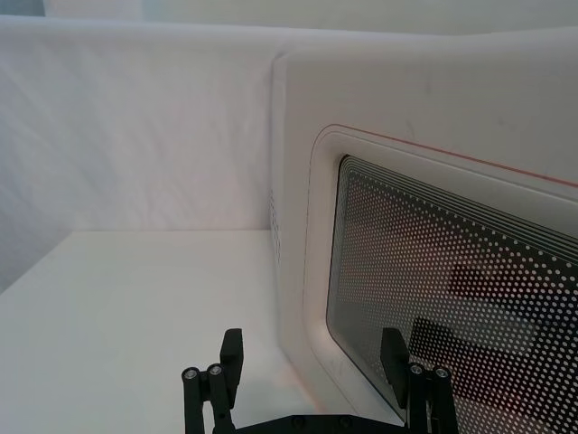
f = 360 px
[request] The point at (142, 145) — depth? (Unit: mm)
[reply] Approx. 510 millimeters
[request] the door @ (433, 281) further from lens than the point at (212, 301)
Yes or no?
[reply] No
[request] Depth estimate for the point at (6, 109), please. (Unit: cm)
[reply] Approx. 47.5 centimeters
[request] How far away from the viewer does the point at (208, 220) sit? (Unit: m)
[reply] Approx. 0.567 meters
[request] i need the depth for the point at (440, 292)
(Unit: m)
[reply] Approx. 0.156 meters
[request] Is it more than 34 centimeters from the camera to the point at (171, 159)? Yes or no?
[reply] Yes
